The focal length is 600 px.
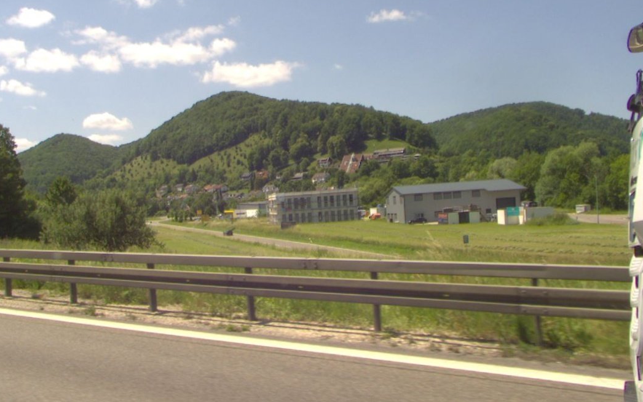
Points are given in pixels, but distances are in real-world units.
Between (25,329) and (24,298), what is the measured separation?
11.6 feet

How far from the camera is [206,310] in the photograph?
32.9ft

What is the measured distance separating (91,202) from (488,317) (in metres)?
52.0

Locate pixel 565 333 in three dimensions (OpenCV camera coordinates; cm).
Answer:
(294, 156, 780)

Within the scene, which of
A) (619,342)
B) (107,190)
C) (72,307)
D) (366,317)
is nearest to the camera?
(619,342)

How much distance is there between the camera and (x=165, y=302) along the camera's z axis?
10.7m

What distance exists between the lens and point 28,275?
430 inches

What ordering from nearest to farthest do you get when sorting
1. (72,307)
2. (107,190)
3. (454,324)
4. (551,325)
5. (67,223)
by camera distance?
(551,325) < (454,324) < (72,307) < (67,223) < (107,190)

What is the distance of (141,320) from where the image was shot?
9133mm

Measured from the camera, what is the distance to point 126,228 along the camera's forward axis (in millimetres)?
56189

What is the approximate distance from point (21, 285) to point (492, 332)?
10324 mm

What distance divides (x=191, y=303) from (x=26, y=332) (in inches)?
122

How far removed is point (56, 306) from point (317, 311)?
486 centimetres

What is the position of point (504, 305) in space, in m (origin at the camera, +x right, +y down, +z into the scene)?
(2.07, 1.16, 7.25)

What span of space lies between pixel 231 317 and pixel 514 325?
4069 mm

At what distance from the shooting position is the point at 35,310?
388 inches

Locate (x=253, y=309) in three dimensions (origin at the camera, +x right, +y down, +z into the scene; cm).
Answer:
(-105, 157, 904)

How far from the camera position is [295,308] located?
9.74m

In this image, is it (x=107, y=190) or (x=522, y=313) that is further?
(x=107, y=190)

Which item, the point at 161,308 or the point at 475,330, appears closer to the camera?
the point at 475,330

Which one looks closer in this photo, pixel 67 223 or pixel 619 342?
pixel 619 342

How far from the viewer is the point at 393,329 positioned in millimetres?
8586

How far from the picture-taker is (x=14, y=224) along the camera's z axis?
2275 inches
